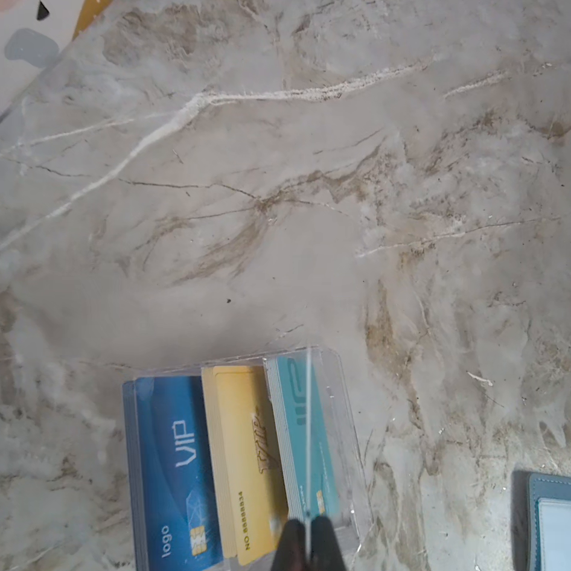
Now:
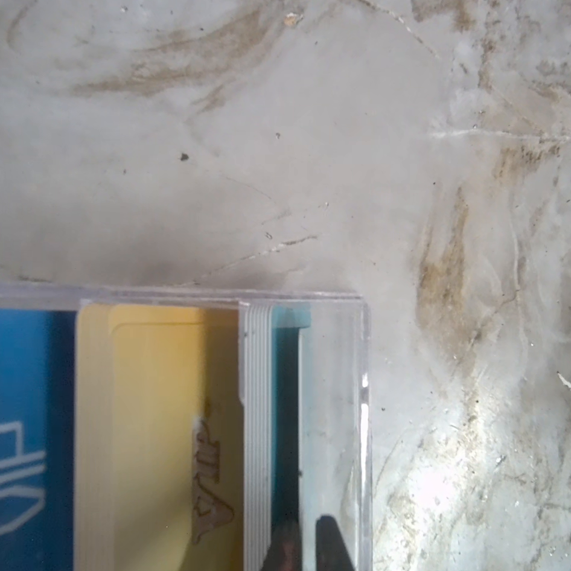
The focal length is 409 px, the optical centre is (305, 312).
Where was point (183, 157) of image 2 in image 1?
[228, 301]
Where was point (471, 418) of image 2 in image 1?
[416, 409]
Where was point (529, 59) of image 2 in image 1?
[404, 203]
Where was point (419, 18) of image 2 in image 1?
[337, 201]
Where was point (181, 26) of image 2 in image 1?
[218, 240]
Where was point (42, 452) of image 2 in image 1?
[193, 433]
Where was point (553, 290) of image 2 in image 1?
[451, 323]
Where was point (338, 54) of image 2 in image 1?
[298, 230]
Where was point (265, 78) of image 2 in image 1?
[263, 252]
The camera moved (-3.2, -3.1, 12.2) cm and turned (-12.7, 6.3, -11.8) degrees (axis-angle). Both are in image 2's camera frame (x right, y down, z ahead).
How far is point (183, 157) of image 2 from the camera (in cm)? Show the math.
In image 1: (228, 301)
Lens distortion: small, but non-square pixels can throw off triangulation
Depth by eye: about 14.3 cm
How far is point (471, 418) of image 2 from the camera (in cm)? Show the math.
In image 1: (416, 409)
Lens distortion: small, but non-square pixels can throw off triangulation
Depth by eye: about 16.6 cm
